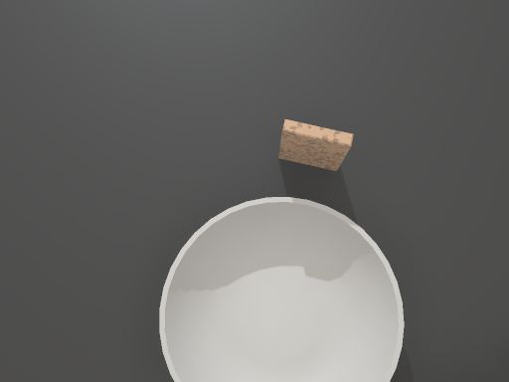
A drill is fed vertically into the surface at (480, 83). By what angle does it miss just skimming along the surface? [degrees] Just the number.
90
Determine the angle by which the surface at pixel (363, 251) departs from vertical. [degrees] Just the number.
36
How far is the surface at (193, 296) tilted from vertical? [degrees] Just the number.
49
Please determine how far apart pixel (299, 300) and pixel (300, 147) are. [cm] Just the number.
9
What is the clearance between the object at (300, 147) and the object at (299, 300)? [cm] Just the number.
3
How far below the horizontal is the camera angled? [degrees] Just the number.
78
